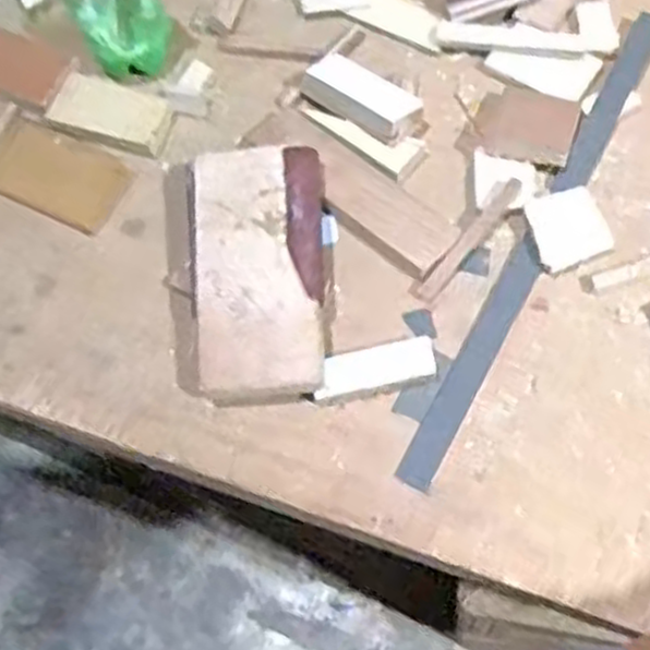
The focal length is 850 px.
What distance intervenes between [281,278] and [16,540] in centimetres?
100.8

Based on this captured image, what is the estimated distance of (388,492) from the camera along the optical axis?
1.564 feet

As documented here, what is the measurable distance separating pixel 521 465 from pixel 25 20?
451mm

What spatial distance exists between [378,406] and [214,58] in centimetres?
26.7

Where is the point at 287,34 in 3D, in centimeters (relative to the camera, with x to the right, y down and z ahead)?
(-2.5, -19.9, 59.3)

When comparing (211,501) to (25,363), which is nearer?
(25,363)

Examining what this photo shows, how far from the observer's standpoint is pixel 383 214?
0.54m

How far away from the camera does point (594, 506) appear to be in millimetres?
460

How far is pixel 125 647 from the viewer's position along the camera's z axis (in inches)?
49.70

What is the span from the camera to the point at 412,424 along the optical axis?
1.605 feet

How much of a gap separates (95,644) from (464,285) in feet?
3.27

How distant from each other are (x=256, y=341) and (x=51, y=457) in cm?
97.5

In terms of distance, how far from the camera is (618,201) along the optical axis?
0.52 m

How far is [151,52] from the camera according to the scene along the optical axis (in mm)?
590

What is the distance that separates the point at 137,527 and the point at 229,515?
14.1 cm

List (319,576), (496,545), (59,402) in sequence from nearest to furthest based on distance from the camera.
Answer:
(496,545)
(59,402)
(319,576)

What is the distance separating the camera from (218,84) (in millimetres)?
586

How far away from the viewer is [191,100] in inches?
22.98

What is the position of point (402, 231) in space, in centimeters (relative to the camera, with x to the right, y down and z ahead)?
(4.9, -5.8, 53.5)

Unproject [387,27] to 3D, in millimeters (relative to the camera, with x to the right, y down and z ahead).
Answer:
(44, -205, 592)

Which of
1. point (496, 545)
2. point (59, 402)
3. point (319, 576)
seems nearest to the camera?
point (496, 545)

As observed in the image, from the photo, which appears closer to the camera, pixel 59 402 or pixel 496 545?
pixel 496 545
